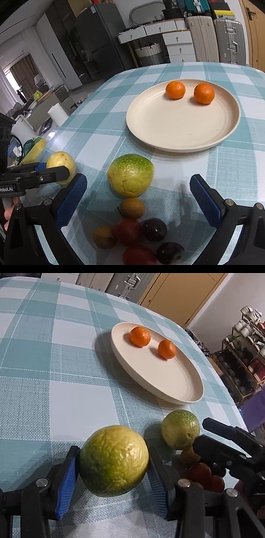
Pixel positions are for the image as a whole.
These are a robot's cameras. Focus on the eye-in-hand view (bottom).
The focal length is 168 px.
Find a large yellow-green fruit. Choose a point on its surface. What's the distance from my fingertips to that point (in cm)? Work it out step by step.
Where the fingertips would meet: at (113, 450), depth ≈ 13.1 cm
Large yellow-green fruit: at (114, 459), depth ≈ 9.6 cm
Forward = object depth - fingertip depth = 9.6 - 13.1 = -3.5 cm
Right of the fingertips ≈ 0.1 cm
Down from the fingertips ≈ -0.3 cm
Distance = √(forward² + right² + down²) = √((-3.5)² + 0.1² + (-0.3)²) = 3.5 cm
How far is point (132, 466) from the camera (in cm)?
9.7
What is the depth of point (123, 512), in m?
0.141
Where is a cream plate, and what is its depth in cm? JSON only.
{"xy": [172, 378], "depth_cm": 31.4}
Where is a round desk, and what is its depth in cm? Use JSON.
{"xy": [8, 372], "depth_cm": 17.2}
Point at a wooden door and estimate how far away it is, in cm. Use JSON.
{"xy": [188, 277], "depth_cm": 191.1}
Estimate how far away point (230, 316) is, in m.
1.857
